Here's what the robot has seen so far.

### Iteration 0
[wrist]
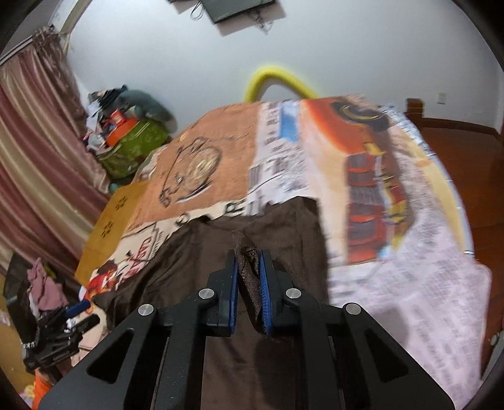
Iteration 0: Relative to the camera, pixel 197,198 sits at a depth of 43.4cm.
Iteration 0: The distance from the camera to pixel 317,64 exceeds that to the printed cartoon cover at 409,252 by 73.7cm.

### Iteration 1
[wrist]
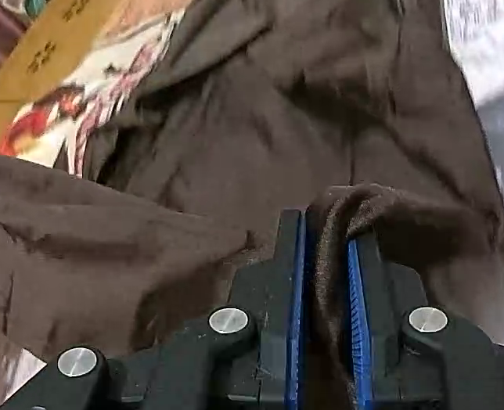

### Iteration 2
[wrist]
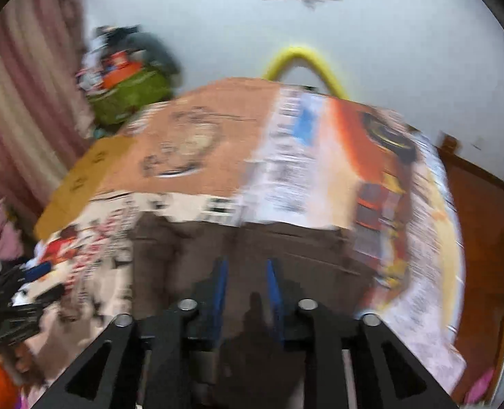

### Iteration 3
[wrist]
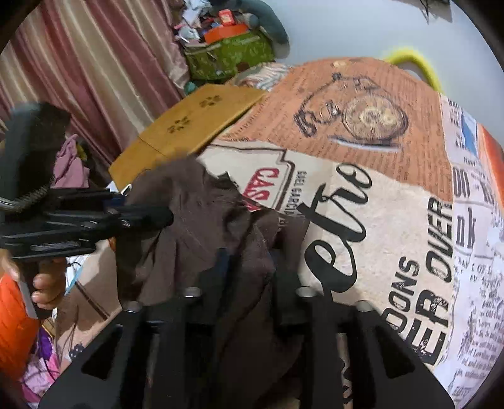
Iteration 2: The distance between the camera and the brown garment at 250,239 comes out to 22.9cm.
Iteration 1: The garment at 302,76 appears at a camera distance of 29.1cm.
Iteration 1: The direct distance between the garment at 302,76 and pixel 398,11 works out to 7.5cm.
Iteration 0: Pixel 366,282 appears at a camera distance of 15.4cm.
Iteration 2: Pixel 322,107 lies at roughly 43.9cm from the camera.
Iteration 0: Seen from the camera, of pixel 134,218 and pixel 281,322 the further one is pixel 134,218.
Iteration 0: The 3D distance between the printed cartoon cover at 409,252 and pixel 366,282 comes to 5.8cm.
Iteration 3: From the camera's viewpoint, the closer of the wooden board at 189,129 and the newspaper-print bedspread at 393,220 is the newspaper-print bedspread.
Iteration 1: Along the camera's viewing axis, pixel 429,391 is 6.8cm out.
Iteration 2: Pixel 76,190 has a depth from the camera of 56.0cm.
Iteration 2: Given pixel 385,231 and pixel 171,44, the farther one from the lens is pixel 171,44.
